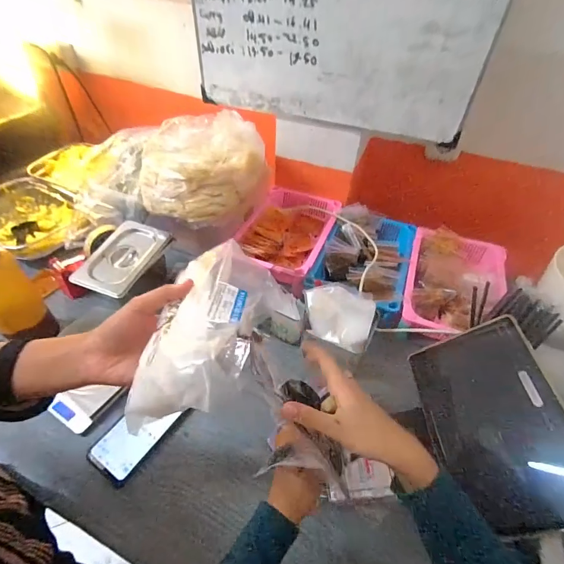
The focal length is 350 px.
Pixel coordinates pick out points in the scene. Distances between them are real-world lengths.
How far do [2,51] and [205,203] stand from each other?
84.2 centimetres

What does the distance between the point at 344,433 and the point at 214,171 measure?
20.93 inches

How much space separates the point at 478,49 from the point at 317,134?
478mm

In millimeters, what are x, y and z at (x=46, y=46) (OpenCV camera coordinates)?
(-701, -703, 1033)

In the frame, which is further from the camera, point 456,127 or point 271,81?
point 271,81

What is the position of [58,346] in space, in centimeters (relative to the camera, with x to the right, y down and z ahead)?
(-21.0, 6.0, 32.5)

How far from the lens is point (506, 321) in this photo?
0.50 m

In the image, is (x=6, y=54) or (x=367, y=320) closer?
(x=367, y=320)

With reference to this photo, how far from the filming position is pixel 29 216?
904 millimetres

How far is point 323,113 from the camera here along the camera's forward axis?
2.520 feet

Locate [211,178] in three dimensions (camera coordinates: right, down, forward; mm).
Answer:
(-136, -197, 662)

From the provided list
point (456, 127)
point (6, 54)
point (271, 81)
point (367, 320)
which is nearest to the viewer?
point (367, 320)

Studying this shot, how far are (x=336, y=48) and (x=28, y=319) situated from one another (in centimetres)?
75.6

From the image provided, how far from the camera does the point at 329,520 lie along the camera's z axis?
18.56 inches

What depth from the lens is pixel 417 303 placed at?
0.71 metres

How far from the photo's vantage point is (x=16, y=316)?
581 mm

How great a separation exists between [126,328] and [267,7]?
67.5cm

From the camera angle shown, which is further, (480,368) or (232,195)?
(232,195)

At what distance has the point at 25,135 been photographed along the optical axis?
1048mm

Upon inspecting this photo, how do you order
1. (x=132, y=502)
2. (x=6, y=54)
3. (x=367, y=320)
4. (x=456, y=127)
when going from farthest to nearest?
(x=6, y=54) → (x=456, y=127) → (x=367, y=320) → (x=132, y=502)

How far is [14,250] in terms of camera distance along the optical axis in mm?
747

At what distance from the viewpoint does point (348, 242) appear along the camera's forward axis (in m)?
0.81

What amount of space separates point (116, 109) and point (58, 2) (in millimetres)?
304
